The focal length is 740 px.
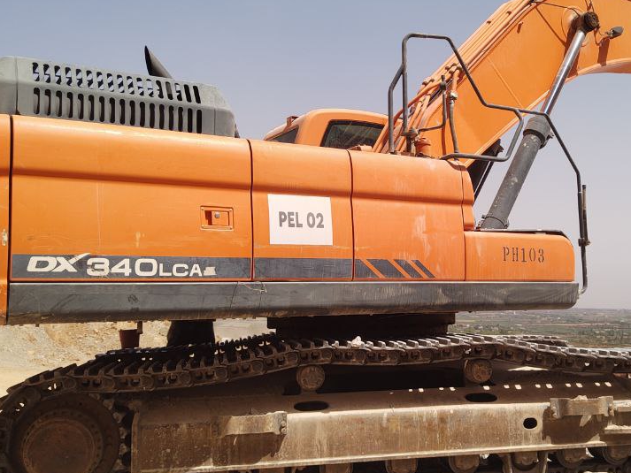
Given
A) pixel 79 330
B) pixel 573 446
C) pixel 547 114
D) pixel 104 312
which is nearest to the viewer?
pixel 104 312

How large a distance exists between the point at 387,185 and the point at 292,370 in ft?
4.32

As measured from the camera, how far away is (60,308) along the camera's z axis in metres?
3.79

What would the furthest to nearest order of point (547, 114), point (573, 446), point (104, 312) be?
1. point (547, 114)
2. point (573, 446)
3. point (104, 312)

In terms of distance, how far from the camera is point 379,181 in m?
4.39

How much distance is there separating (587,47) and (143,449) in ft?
15.4

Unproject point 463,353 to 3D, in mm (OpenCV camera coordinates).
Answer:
(913, 723, 4499)

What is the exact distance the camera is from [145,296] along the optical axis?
12.8ft

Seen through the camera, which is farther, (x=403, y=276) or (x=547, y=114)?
(x=547, y=114)

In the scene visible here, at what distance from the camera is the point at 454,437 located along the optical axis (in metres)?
4.46

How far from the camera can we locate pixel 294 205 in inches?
166

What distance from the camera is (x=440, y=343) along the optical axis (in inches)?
174

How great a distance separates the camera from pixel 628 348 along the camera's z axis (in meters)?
4.99

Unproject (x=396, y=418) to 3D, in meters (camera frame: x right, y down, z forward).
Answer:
(0.49, 1.10, 4.43)

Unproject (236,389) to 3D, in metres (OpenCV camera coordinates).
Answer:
(-0.47, 0.93, 4.56)

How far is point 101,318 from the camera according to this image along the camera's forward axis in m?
3.86

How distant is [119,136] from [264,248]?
96cm

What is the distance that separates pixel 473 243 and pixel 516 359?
80cm

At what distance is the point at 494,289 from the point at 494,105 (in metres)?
1.32

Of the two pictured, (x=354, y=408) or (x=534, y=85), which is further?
(x=534, y=85)

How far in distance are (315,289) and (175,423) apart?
1099 millimetres

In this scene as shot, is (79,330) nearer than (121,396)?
No

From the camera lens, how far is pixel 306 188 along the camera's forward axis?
4243 millimetres
